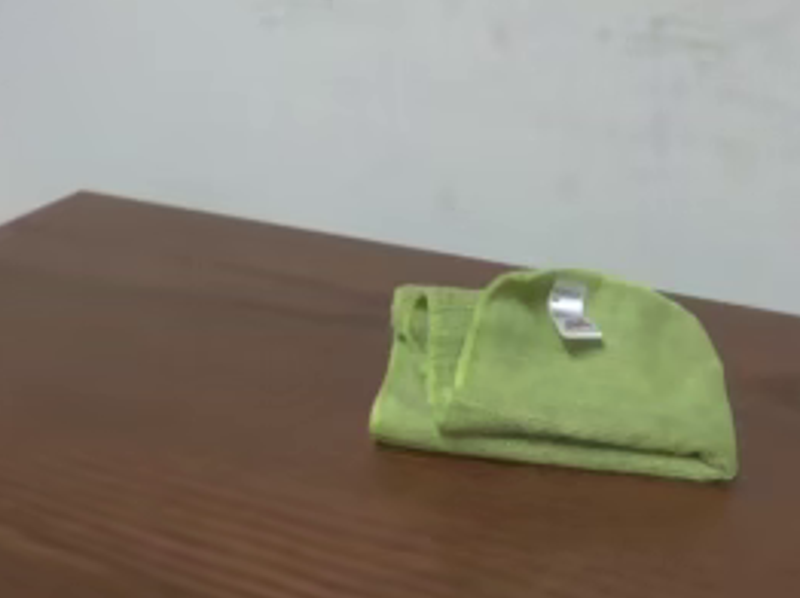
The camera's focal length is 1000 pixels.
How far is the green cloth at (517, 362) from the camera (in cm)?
48.2
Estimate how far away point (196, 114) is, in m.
0.72
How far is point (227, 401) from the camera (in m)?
0.49
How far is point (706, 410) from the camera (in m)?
0.47
